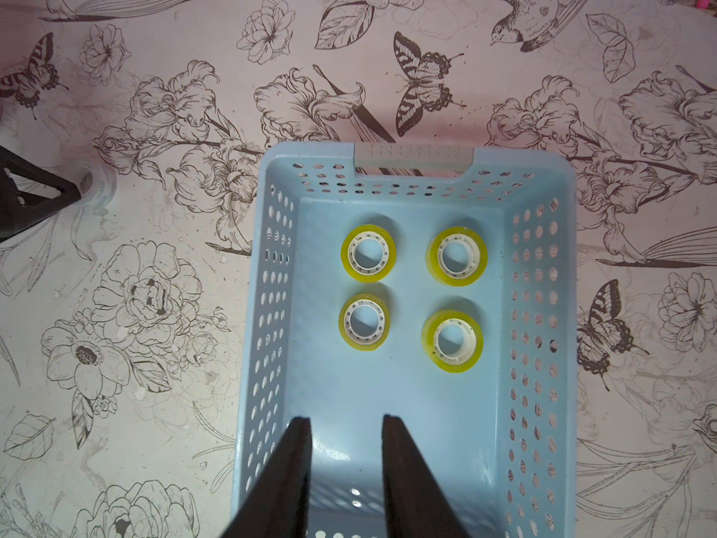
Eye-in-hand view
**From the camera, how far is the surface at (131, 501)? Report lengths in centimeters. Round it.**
About 28 centimeters

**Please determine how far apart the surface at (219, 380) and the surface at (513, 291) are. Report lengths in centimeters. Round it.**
About 28 centimeters

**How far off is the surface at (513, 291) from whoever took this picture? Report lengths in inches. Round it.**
About 10 inches

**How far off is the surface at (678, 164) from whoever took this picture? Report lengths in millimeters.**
About 283 millimeters

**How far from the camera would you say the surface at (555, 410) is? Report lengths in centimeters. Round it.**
About 21 centimeters

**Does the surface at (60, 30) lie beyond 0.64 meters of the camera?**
No

